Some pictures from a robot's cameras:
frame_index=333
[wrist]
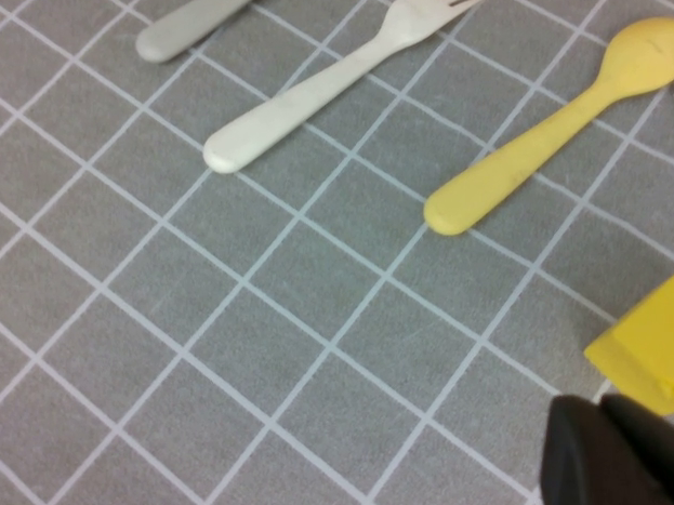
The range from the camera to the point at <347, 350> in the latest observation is 27 centimeters.
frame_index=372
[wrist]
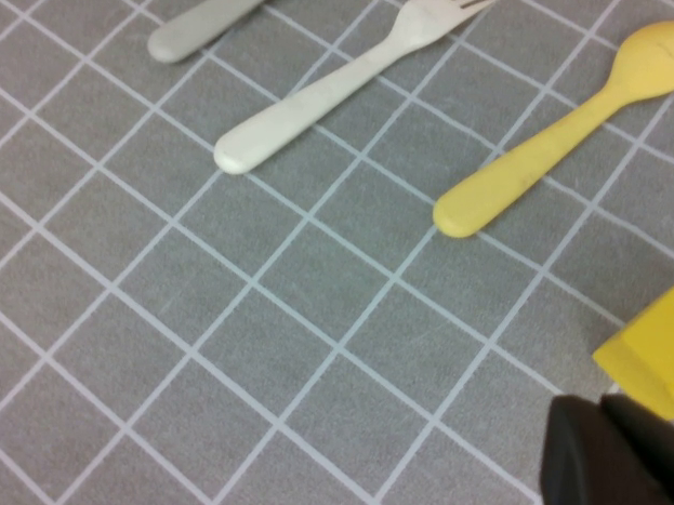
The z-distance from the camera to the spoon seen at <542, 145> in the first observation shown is 29 centimeters.
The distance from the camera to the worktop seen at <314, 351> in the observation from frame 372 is 27 centimeters.
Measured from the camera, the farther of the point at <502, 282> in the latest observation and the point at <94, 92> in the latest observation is the point at <94, 92> in the latest observation.
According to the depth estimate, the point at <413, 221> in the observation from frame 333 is 29 centimeters from the camera.
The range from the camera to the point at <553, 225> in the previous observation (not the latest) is 28 centimeters.
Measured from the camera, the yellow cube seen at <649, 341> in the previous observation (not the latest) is 23 centimeters away.
